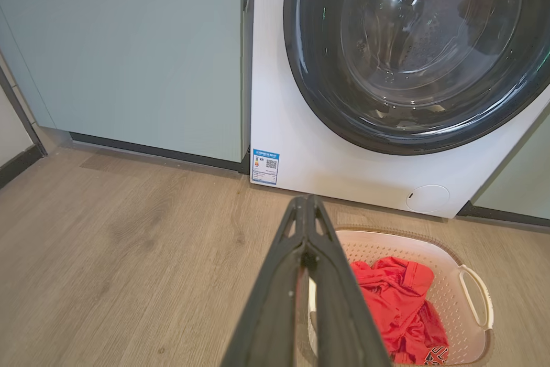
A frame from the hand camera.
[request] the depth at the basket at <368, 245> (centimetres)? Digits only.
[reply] 53.6
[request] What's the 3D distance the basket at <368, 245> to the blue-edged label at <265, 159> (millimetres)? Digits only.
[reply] 327
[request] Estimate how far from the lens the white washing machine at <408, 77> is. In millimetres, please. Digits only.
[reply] 516
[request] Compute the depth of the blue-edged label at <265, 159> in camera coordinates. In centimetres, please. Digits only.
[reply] 66.3
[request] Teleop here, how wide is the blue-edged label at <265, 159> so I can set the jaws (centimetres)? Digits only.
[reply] 6.9
